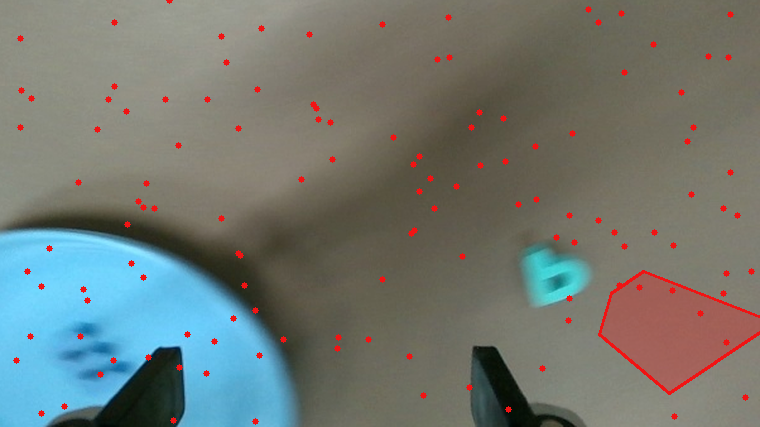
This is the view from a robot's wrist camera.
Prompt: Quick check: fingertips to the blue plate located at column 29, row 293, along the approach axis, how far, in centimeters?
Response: Something like 6.8cm.

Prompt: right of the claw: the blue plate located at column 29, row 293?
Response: no

